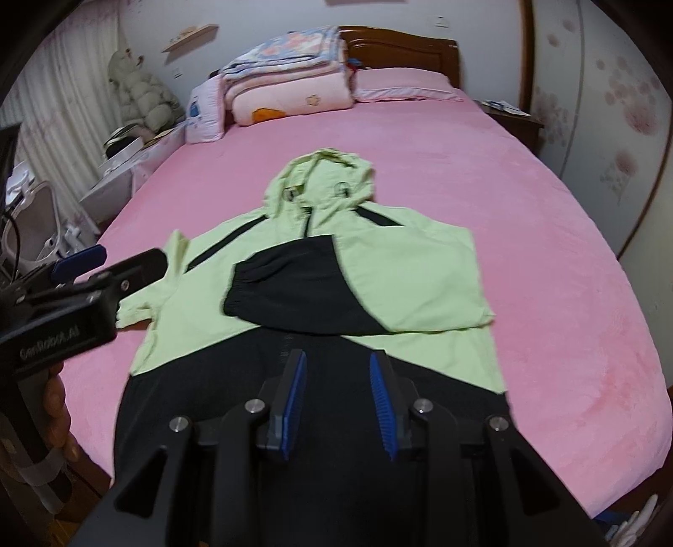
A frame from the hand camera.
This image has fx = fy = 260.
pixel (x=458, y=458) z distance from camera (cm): 5.2
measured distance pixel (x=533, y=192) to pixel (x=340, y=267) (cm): 55.4
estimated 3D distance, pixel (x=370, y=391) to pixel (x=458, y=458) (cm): 23.0
